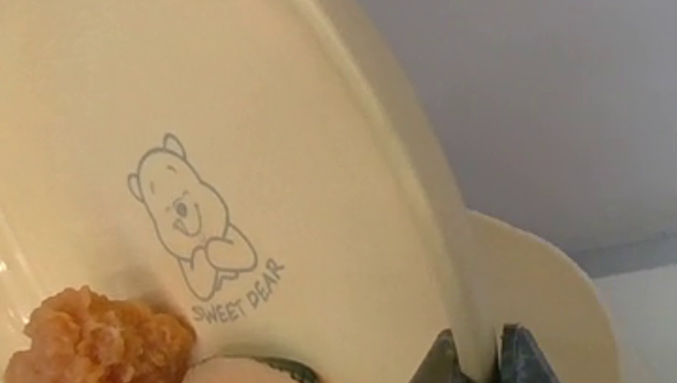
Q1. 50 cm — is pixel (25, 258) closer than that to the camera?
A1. yes

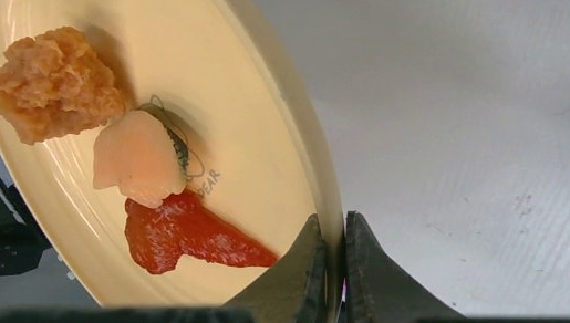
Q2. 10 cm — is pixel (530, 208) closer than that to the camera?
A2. no

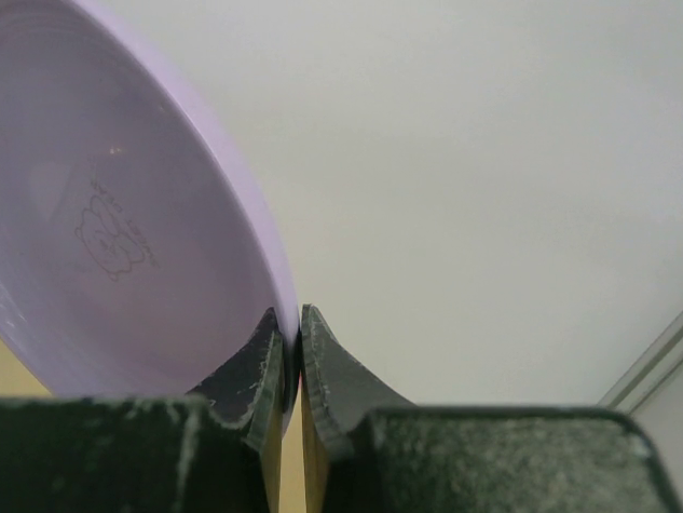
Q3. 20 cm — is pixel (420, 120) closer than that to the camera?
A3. no

